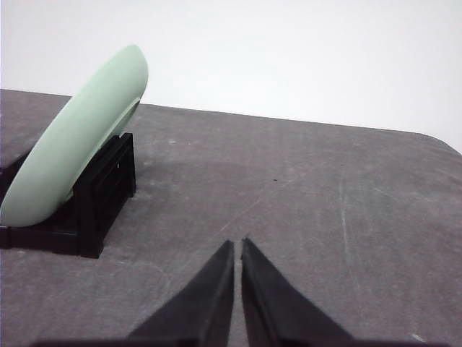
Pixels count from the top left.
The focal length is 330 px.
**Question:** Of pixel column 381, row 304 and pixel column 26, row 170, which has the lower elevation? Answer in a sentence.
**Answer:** The one that's lower is pixel column 381, row 304.

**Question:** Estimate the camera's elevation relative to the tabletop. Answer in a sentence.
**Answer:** The camera is 22.1 cm above the tabletop.

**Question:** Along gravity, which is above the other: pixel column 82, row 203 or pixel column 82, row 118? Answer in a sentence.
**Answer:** The one that's higher is pixel column 82, row 118.

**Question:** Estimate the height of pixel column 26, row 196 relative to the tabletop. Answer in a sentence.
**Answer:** Measured up from the tabletop, pixel column 26, row 196 is at 8.4 cm.

